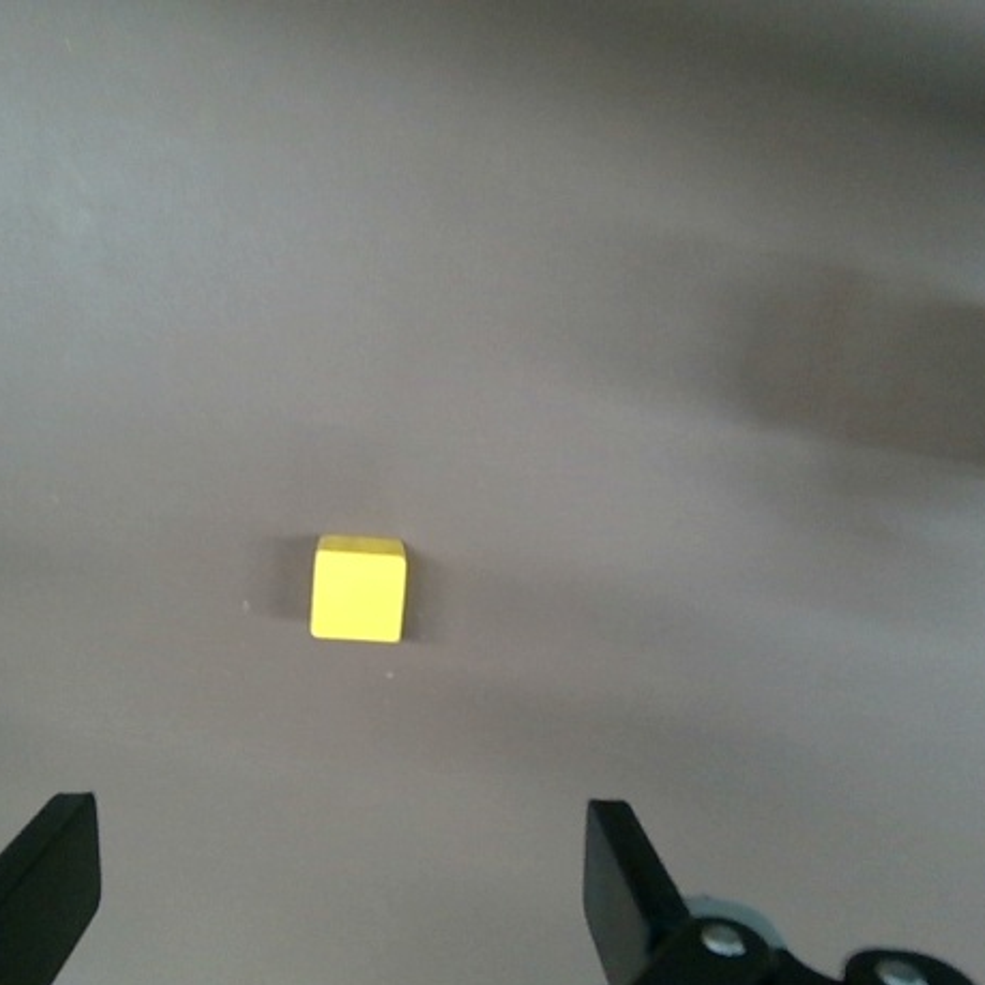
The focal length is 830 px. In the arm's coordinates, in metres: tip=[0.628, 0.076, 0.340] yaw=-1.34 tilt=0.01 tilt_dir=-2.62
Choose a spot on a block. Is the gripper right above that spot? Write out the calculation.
Block: at (361, 589)
Spot straight below the gripper: (377, 558)
Error right in the picture ≈ -0.009 m
Error up in the picture ≈ -0.017 m
Picture right, in the arm's axes = (cos(yaw), sin(yaw)) = (cos(-1.34), sin(-1.34)) = (0.229, -0.973)
Picture up, in the arm's axes = (-sin(yaw), cos(yaw)) = (0.973, 0.229)
Move = error right * picture right + error up * picture up = -0.009 * (0.229, -0.973) + (-0.017) * (0.973, 0.229) = (-0.019, 0.005) m
New position = tip + move = (0.628, 0.076) + (-0.019, 0.005) = (0.609, 0.081) m
Distance to move = sqrt((-0.019)^2 + 0.005^2) = 0.01965 m
Lined up (within 0.02 m)? 0.01965 < 0.02, so yes
